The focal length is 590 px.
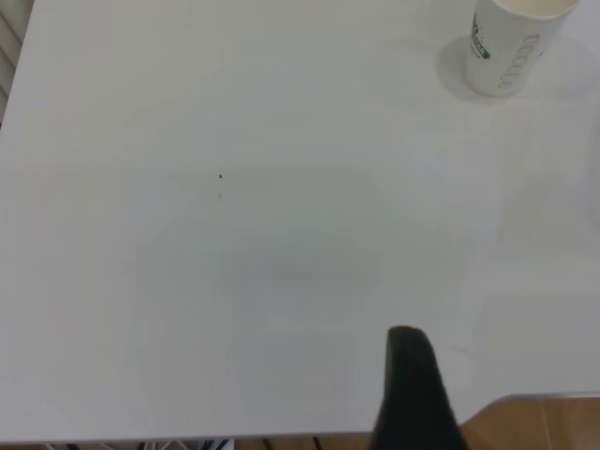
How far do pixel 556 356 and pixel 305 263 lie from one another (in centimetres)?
21.6

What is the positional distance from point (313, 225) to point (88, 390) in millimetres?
229

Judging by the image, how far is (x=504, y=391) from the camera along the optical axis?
1.511 ft

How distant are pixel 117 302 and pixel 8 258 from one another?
0.354 ft

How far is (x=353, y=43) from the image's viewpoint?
2.055ft

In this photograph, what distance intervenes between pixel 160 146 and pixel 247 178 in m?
0.092

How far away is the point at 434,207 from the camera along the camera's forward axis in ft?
1.759

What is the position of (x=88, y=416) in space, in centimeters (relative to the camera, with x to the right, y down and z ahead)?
(-16.3, 14.9, 46.1)

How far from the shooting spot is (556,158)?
1.824ft

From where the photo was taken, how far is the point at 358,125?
57.9 cm

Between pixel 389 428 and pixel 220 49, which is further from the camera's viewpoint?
pixel 220 49

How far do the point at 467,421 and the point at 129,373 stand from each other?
0.268 m

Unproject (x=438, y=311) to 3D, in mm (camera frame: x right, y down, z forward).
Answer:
(115, 73, 491)

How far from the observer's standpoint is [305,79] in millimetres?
606

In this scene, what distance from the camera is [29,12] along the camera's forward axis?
67.4 centimetres

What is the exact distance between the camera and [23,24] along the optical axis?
66.6 cm

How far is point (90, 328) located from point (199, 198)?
5.74 inches

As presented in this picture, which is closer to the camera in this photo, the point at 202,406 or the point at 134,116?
the point at 202,406

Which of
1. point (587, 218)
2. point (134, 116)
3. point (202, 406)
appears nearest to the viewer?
point (202, 406)

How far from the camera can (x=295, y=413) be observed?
0.457 meters

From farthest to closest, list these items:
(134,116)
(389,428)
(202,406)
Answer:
(134,116), (202,406), (389,428)

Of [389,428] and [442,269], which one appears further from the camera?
[442,269]

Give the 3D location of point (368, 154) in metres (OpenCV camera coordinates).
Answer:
(0.065, -0.067, 0.563)
